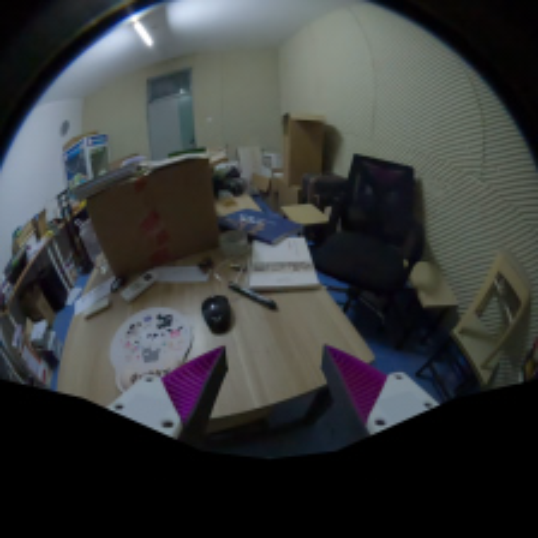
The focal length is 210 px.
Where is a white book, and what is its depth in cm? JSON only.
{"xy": [289, 265], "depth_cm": 59.1}
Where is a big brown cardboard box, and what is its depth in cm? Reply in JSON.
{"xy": [164, 214], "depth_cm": 57.4}
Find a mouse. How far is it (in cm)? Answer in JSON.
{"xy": [214, 311], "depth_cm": 44.5}
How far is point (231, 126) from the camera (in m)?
3.10
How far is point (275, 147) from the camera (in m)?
3.52
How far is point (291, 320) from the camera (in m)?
0.46
